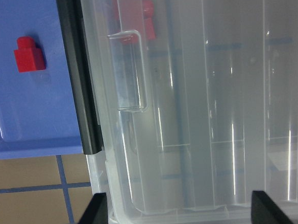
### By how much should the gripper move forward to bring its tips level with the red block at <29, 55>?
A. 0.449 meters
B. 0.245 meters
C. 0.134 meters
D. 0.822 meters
B.

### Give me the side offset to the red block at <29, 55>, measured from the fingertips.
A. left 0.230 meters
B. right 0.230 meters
A.

